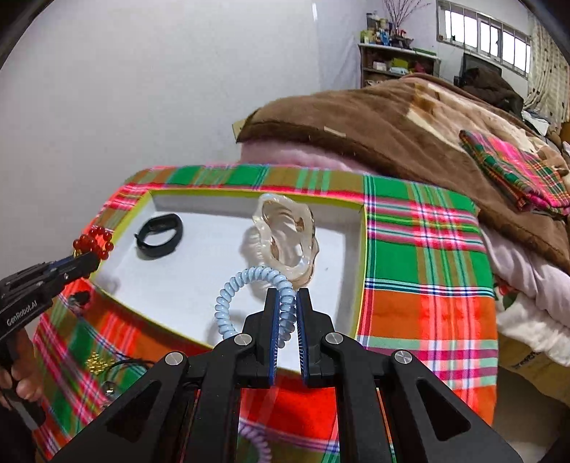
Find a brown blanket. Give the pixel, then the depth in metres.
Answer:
[396,116], 0.405 metres

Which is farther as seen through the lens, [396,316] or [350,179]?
[350,179]

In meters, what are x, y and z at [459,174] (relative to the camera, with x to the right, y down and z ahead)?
(0.349, -0.118, 0.336)

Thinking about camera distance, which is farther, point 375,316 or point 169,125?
point 169,125

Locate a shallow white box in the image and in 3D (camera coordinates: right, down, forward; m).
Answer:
(222, 194), at (-0.069, -0.042, 0.239)

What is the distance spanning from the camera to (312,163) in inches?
13.48

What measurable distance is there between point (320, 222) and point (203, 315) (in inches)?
5.58

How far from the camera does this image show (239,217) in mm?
248

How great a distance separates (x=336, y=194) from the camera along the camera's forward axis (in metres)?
0.254

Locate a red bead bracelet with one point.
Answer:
(93, 243)

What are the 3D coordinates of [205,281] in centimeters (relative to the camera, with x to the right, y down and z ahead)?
(-7.5, 4.6, 19.7)

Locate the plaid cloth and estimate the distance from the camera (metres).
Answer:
[425, 265], 0.178 metres

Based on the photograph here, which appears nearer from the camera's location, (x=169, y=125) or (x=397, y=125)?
(x=397, y=125)

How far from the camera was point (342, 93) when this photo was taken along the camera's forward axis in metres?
0.450

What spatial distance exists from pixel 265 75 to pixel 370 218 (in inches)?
45.74

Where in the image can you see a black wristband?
[160,239]

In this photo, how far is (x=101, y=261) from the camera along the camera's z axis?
0.199m

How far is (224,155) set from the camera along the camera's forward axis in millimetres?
1082

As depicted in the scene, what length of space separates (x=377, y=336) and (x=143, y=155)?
974 mm

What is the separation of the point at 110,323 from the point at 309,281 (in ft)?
0.716

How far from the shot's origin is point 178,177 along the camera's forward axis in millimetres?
334

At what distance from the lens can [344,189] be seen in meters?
0.258

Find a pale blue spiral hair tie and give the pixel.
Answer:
(251,286)
